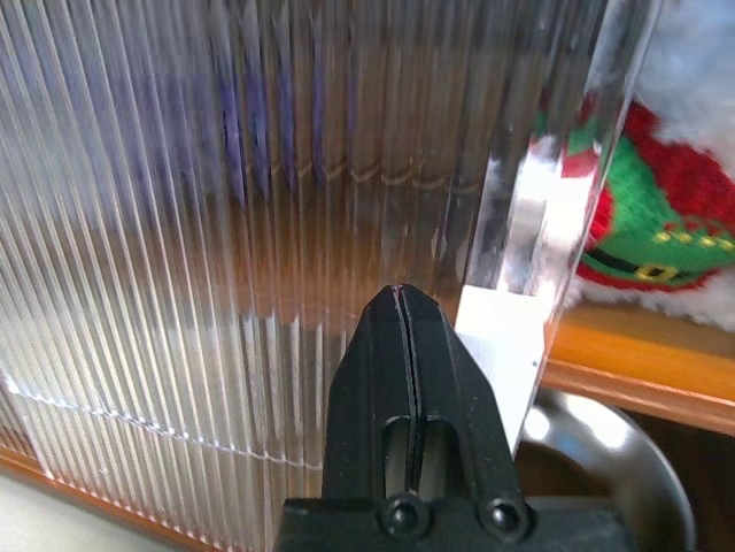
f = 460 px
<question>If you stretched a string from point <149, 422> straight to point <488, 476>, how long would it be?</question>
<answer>0.214 metres.</answer>
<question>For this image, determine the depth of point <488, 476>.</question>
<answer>0.065 metres.</answer>
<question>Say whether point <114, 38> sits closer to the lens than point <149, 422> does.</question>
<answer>Yes.</answer>
